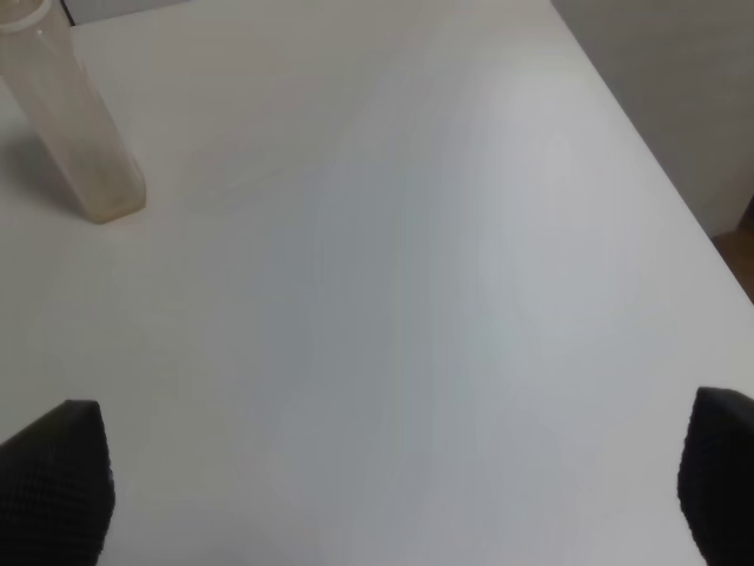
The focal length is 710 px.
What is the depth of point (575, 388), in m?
0.374
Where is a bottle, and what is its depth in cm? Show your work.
Position in the image: (75, 129)
Edges: (31, 123), (97, 92)
Span in the image = √((97 − 31)² + (123 − 92)²) = 73 px
Real span ≈ 4.2 cm
Distance from the camera = focal length × real span ÷ span in the image = 710 × 4.2 ÷ 73 = 40.8 cm
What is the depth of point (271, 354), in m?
0.404
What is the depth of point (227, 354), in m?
0.406
